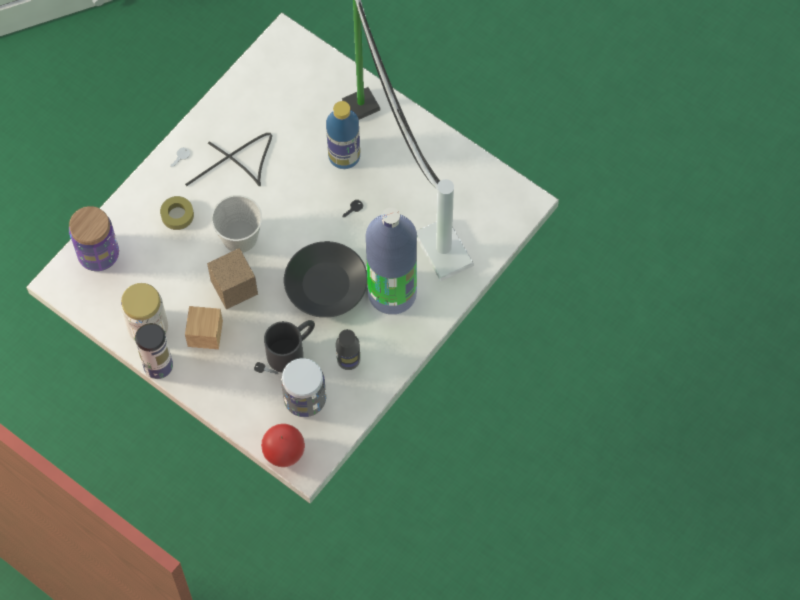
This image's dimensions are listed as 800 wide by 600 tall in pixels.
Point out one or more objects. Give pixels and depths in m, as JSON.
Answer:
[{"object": "bottle", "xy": [391, 262], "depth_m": 3.609}]

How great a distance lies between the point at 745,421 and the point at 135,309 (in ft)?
4.813

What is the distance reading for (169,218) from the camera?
3.869 meters

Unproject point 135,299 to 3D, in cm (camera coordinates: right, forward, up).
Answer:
(-45.9, 369.3, 0.1)

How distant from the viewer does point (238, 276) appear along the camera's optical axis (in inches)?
147.85

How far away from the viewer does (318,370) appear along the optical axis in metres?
3.656

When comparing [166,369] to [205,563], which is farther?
[205,563]

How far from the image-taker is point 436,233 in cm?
379.0

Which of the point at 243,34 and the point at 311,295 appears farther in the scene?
the point at 243,34

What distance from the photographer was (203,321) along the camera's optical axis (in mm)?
3745

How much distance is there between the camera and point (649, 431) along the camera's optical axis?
4500mm

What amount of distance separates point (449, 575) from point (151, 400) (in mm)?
741

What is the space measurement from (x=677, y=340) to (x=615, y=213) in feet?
1.079

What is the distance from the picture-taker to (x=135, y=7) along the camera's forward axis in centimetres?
493.3

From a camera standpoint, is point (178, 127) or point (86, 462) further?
point (86, 462)

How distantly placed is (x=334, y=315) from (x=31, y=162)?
4.131ft

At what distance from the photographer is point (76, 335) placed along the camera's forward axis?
15.078 feet

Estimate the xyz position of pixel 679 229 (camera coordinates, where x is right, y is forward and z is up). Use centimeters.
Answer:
(61.7, 469.3, 15.6)
